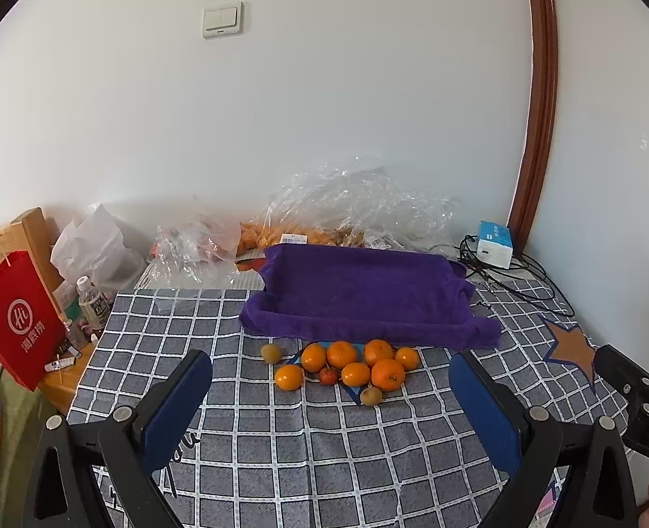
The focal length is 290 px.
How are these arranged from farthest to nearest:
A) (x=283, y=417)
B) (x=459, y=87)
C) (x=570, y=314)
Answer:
1. (x=459, y=87)
2. (x=570, y=314)
3. (x=283, y=417)

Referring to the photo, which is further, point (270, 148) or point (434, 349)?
point (270, 148)

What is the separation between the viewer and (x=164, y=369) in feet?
1.073

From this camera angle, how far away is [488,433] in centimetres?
6.8

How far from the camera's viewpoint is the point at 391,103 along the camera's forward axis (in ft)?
1.809

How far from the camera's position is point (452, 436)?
257mm

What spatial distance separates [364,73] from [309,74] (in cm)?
11.8

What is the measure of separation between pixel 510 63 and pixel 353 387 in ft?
2.703

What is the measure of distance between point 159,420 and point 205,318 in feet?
1.247

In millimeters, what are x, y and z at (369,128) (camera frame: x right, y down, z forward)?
(100, -301, 580)

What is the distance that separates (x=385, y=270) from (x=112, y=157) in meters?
0.712

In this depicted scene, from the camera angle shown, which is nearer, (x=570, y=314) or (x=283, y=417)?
(x=283, y=417)

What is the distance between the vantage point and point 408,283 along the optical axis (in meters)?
0.512

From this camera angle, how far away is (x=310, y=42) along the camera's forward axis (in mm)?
469

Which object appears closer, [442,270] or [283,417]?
[283,417]

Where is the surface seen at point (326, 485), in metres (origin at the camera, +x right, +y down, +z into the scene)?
(0.000, 0.219, 0.220)

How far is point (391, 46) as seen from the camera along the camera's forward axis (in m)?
0.479

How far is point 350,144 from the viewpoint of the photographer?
594 millimetres

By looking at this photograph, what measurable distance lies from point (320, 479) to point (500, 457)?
9.32 inches

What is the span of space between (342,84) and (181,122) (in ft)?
1.205

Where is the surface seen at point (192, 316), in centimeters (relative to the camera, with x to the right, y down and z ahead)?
(-21.2, 8.2, 41.7)

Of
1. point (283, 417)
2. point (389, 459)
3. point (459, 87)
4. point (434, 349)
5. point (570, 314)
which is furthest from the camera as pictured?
point (459, 87)

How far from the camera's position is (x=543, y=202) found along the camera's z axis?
0.600 metres
